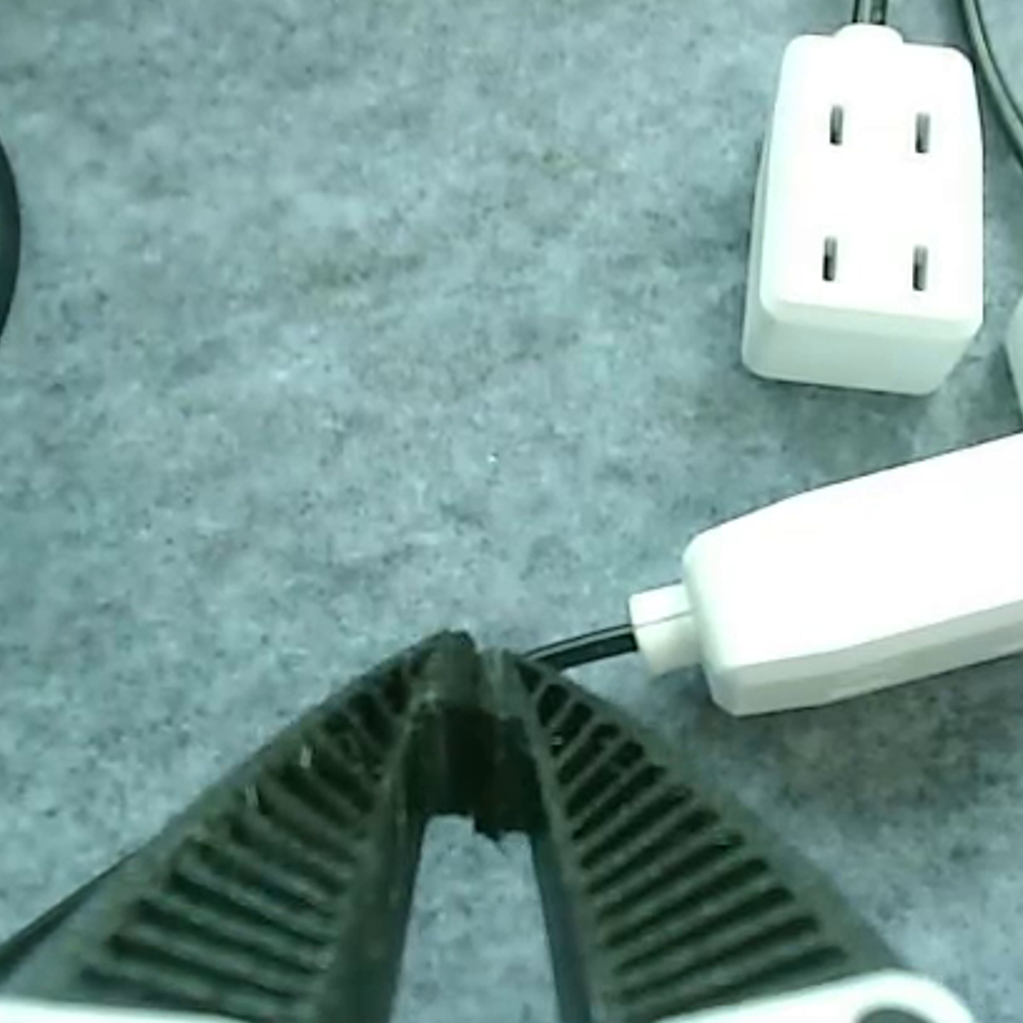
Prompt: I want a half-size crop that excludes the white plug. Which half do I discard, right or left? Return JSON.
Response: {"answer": "right"}

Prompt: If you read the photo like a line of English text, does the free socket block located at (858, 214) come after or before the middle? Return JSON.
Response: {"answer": "after"}

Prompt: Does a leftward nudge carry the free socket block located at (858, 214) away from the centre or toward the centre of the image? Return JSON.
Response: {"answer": "toward the centre"}

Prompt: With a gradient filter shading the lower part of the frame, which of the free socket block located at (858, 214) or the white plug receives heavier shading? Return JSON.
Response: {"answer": "the white plug"}

